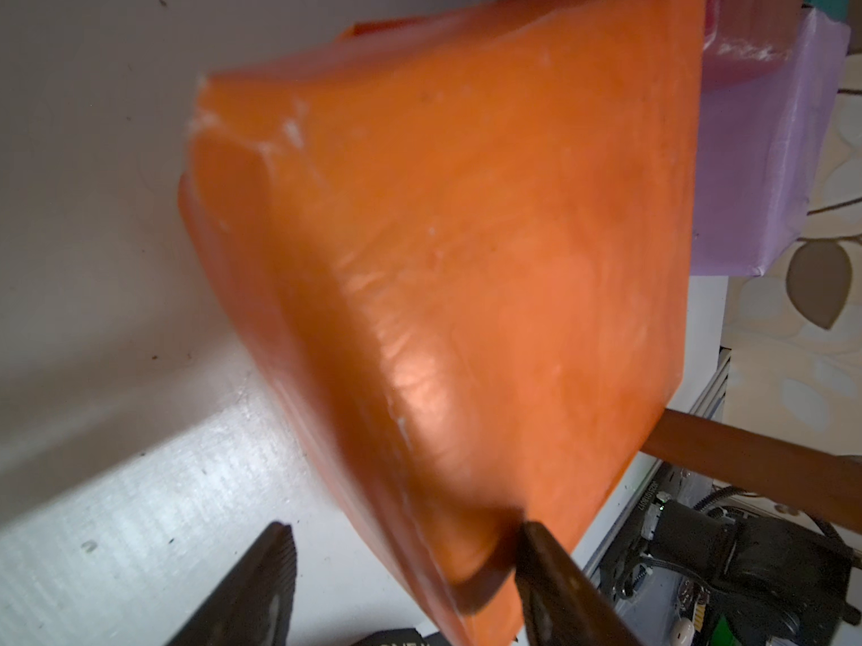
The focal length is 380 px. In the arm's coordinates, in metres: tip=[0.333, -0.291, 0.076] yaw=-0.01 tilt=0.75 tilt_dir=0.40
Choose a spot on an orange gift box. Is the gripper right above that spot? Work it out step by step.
Orange gift box: pixel (452, 254)
Going straight down, the gripper lands at: (406, 541)
Error right in the picture ≈ -0.009 m, ignoring height (the point only appears right of the landing spot because of the viewpoint)
Error up in the picture ≈ 0.067 m
Picture right, in the arm's axes = (cos(yaw), sin(yaw)) = (cos(-0.01), sin(-0.01)) = (1.000, -0.010)
Picture up, in the arm's axes = (-sin(yaw), cos(yaw)) = (0.010, 1.000)
Move = error right × picture right + error up × picture up = -0.009 × (1.000, -0.010) + 0.067 × (0.010, 1.000) = (-0.008, 0.067) m
New position = tip + move = (0.333, -0.291) + (-0.008, 0.067) = (0.325, -0.224) m
Length of the move = √((-0.008)² + 0.067²) = 0.067 m
Lined up (within 0.02 m)? 0.067 ≥ 0.02, so no
